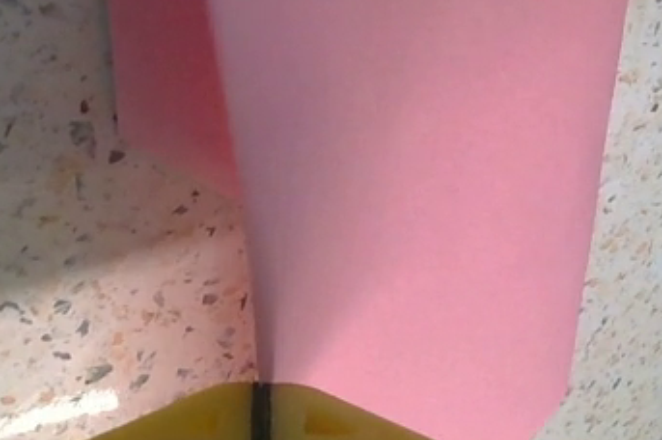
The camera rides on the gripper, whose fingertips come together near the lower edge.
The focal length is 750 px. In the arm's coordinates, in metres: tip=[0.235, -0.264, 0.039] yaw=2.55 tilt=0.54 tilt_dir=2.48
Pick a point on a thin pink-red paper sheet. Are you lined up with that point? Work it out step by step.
Thin pink-red paper sheet: pixel (406, 33)
Where the gripper would land: (165, 291)
Offset right in the picture ≈ 0.040 m
Offset up in the picture ≈ 0.035 m
Picture right, in the arm's axes = (cos(yaw), sin(yaw)) = (cos(2.55), sin(2.55)) = (-0.830, 0.558)
Picture up, in the arm's axes = (-sin(yaw), cos(yaw)) = (-0.558, -0.830)
Move = offset right × picture right + offset up × picture up = 0.040 × (-0.830, 0.558) + 0.035 × (-0.558, -0.830) = (-0.053, -0.007) m
Target = tip + move = (0.235, -0.264) + (-0.053, -0.007) = (0.182, -0.271) m
Length of the move = √((-0.053)² + (-0.007)²) = 0.053 m
Lined up (within 0.02 m)? 0.053 ≥ 0.02, so no
